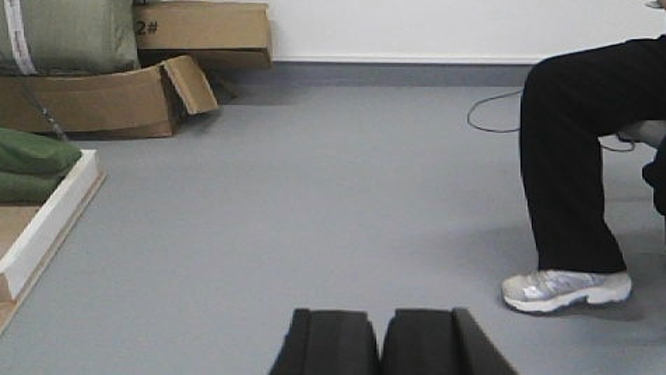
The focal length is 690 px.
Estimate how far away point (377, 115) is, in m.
2.654
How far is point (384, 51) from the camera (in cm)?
288.2
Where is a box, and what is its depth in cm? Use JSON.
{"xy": [223, 34], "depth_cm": 252.9}
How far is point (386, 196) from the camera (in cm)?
208.0
